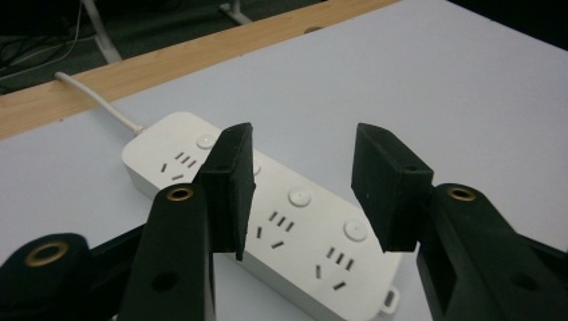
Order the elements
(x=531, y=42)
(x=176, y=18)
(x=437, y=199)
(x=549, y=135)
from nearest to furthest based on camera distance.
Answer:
(x=437, y=199) < (x=549, y=135) < (x=531, y=42) < (x=176, y=18)

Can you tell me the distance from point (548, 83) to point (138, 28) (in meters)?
1.86

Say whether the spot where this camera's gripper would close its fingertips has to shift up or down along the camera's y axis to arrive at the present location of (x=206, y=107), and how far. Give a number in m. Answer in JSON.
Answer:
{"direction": "up", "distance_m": 0.050}

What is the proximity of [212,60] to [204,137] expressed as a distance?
7.66 inches

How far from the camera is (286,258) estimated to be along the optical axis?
0.17m

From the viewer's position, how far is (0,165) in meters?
0.24

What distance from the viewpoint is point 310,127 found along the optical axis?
0.29 m

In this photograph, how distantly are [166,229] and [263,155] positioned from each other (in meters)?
0.16

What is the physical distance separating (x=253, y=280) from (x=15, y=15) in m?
1.89

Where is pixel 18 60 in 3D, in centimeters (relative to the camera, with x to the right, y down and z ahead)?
(-127.1, -47.8, 138.1)

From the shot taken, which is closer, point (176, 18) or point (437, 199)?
point (437, 199)

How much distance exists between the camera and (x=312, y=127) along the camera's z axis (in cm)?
28.9

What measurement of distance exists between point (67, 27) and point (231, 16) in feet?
2.89

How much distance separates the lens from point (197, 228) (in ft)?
0.21

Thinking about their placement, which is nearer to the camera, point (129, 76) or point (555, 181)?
point (555, 181)

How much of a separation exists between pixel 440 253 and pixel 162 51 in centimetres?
41.1

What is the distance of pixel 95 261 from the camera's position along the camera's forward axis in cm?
6.6

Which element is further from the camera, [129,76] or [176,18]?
[176,18]

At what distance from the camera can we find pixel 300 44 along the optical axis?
0.39 m

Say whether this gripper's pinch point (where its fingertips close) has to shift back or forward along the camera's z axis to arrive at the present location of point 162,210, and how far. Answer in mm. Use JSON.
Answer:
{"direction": "back", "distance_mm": 38}

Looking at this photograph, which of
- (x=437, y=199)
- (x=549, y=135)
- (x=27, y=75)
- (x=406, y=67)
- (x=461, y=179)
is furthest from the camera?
(x=27, y=75)

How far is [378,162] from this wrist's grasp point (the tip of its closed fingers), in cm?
3.0

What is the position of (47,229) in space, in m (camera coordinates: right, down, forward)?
(-0.169, 0.049, 0.206)

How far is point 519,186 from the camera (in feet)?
0.85

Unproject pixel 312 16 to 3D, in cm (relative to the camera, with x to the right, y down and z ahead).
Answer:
(4.7, -23.9, 48.0)

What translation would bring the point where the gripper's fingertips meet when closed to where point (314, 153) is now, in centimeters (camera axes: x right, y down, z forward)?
(2.3, -0.2, 16.0)

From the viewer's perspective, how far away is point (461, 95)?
0.34m
